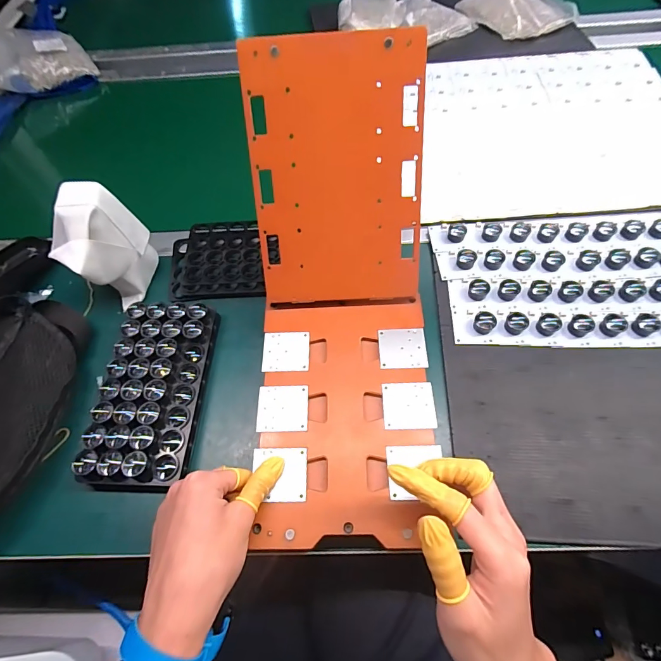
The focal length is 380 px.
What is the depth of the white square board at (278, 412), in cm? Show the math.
Opposite edges: (257, 408), (308, 408)
True size ≈ 4.9 cm
Size in pixels = 308 - 257 = 51 px
Distance from the camera = focal length · true size / size in pixels = 380 · 4.9 / 51 = 36.5 cm
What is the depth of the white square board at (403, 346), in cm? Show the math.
Opposite edges: (378, 348), (426, 348)
True size ≈ 4.8 cm
Size in pixels = 426 - 378 = 48 px
Distance from the camera = focal length · true size / size in pixels = 380 · 4.8 / 48 = 38.0 cm
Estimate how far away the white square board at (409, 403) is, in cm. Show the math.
Opposite edges: (382, 406), (435, 406)
True size ≈ 4.9 cm
Size in pixels = 435 - 382 = 53 px
Distance from the camera = focal length · true size / size in pixels = 380 · 4.9 / 53 = 35.1 cm
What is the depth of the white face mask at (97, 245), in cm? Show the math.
Opposite edges: (54, 204), (153, 275)
True size ≈ 14.2 cm
Size in pixels = √((153 - 54)² + (275 - 204)²) = 122 px
Distance from the camera = focal length · true size / size in pixels = 380 · 14.2 / 122 = 44.2 cm
